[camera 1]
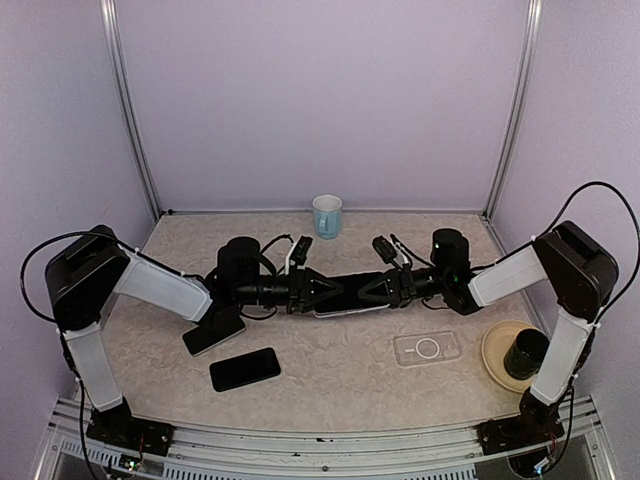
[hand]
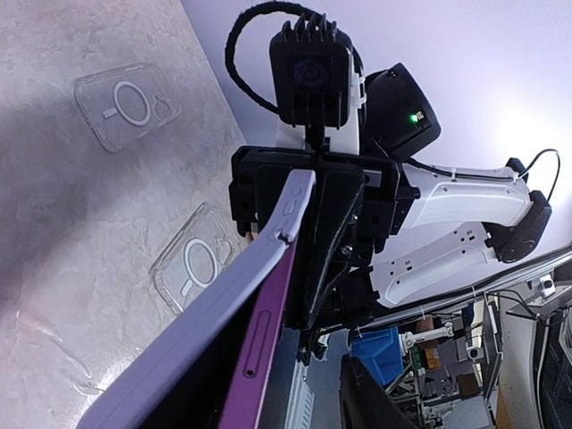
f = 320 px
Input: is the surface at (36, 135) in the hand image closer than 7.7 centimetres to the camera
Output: No.
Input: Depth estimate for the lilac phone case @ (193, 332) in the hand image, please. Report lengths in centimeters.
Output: About 6.6 centimetres.
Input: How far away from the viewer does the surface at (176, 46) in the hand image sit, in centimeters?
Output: About 42.7 centimetres.
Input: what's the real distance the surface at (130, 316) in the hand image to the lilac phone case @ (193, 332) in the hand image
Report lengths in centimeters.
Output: About 19.0 centimetres.
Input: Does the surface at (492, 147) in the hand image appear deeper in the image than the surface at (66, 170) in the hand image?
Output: Yes.
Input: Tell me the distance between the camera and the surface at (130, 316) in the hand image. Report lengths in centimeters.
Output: About 21.8 centimetres.
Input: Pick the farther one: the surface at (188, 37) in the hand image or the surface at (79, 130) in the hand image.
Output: The surface at (188, 37) in the hand image.
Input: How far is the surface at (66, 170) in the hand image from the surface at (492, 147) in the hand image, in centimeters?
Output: About 72.3 centimetres.
